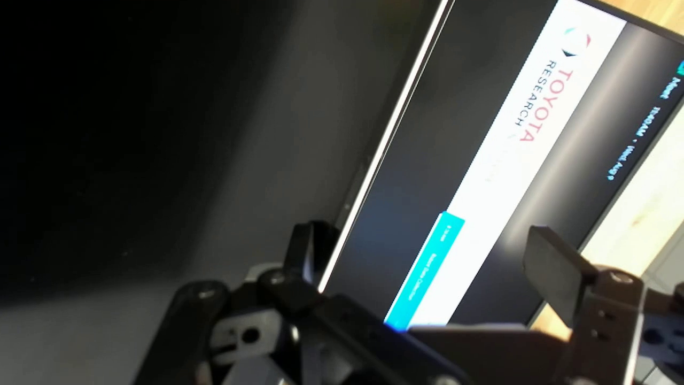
**what is distance of the spot at x=480, y=110 to the camera
Round it. Reply in plain English.**
4 ft from the camera.

**In this picture, how far from the camera is the spot at x=389, y=290? Round it. Reply in plain English.**
Around 5 ft.

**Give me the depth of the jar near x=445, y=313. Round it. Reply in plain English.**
I can't see the jar here.

**In this picture, how far from the camera is the lit display near x=534, y=144? Round it. Reply in plain English.**
The lit display near x=534, y=144 sits about 4 ft away.

